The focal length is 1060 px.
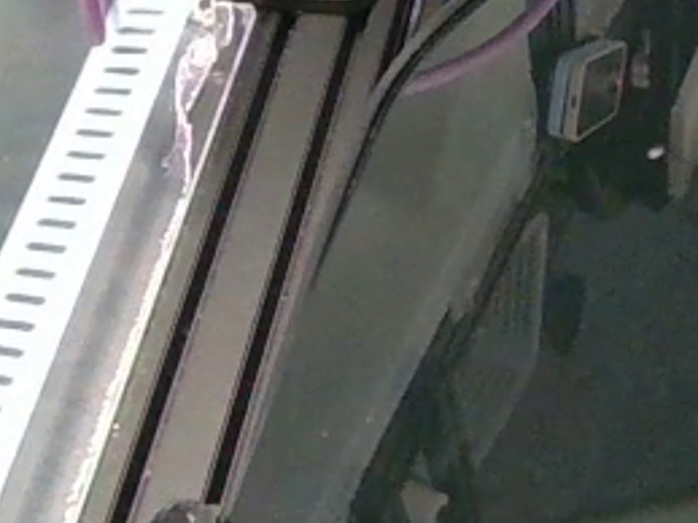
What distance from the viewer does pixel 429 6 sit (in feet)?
1.43

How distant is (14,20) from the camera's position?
0.47 meters

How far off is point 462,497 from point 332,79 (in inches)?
14.03

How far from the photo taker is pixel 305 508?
9.5 cm

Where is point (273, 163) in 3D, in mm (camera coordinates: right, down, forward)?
(-30, -39, 410)

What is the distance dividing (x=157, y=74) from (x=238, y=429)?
0.16 metres

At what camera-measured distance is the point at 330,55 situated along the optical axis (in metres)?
0.43

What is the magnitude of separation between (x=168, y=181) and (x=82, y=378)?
85 mm

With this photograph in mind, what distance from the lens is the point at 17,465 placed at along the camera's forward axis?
0.36 m

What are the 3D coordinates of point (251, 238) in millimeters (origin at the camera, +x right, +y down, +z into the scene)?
(-36, -9, 394)

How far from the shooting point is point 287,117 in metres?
0.42

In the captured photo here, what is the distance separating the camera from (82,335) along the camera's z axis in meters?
0.39

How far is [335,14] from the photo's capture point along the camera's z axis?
442 millimetres

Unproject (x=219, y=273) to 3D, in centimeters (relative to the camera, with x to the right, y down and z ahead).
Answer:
(-4.8, 0.4, 38.9)

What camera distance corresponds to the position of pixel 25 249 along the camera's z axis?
407 millimetres
